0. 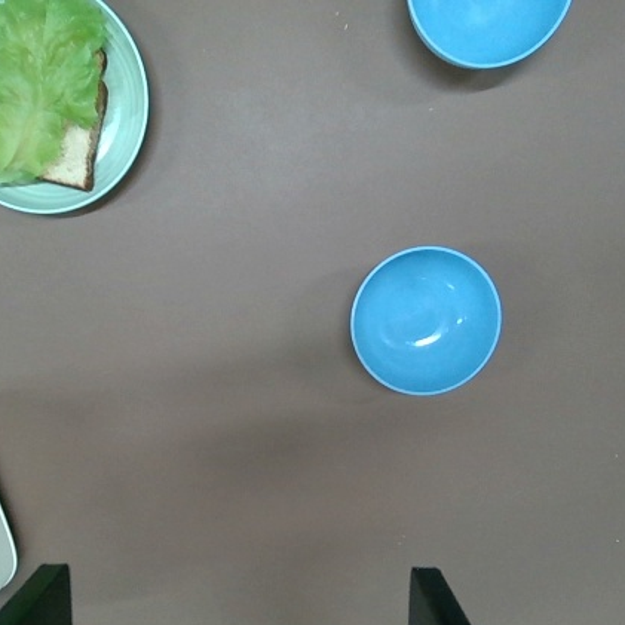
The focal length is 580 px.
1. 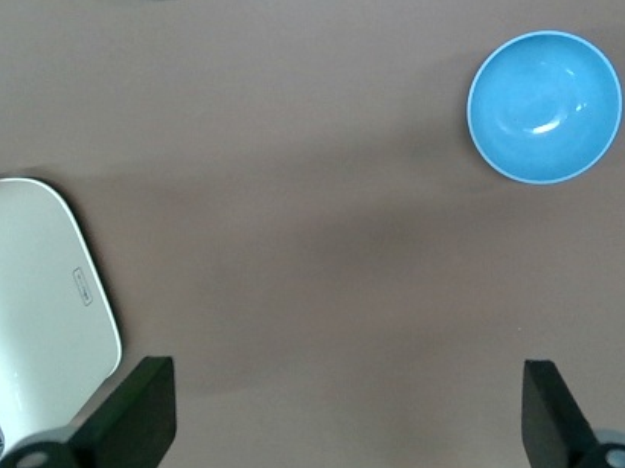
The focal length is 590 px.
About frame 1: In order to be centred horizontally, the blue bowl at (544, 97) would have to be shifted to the left.
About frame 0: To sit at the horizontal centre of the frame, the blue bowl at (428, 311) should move left.
